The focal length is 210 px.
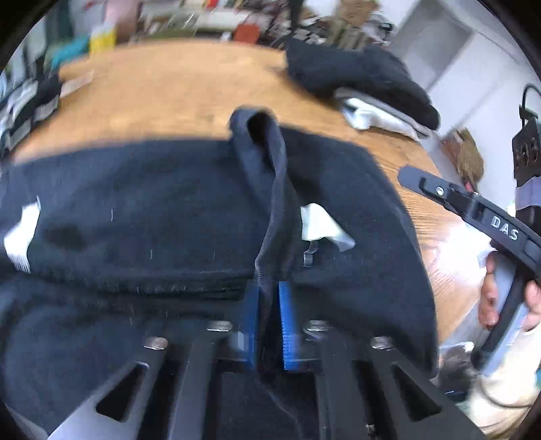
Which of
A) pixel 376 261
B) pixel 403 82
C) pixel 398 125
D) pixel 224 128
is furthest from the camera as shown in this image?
pixel 398 125

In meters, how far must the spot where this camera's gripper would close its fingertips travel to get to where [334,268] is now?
0.047

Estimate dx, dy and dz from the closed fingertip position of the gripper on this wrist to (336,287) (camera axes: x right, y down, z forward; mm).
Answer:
(45, 2, -1)

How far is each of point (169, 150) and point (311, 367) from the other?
0.547 feet

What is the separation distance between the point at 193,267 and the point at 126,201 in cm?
6.7

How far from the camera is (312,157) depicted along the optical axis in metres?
0.179

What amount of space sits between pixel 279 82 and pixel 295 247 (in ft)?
0.944

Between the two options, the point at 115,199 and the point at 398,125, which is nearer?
the point at 115,199

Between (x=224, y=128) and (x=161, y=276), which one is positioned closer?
(x=161, y=276)

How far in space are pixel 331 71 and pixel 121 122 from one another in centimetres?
27.8

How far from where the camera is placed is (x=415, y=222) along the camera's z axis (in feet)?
0.773

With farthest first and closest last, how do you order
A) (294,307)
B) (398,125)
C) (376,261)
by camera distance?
(398,125) → (376,261) → (294,307)

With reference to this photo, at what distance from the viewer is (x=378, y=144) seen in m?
0.289

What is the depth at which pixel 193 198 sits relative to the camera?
13.2 centimetres

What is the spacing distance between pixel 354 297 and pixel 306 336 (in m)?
0.072

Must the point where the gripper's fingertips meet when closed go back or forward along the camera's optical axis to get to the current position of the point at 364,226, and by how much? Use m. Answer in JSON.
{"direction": "forward", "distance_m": 0.027}

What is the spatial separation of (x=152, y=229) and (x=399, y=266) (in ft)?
0.604

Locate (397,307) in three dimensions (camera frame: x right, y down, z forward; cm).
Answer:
(9.8, 5.7, 12.9)

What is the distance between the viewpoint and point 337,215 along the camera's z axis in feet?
0.515

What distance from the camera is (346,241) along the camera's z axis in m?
0.147

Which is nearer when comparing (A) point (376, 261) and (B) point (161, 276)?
(B) point (161, 276)

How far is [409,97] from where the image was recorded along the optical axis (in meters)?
0.250

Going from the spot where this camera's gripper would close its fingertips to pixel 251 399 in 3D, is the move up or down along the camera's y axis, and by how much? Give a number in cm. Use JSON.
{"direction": "down", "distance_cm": 5.9}

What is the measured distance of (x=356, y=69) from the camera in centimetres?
22.5

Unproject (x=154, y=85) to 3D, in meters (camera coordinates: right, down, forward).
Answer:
(-0.148, -0.189, 0.189)

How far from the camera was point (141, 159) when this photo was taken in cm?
13.2

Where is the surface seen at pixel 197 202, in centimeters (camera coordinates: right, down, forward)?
(-4.7, -1.9, 13.1)
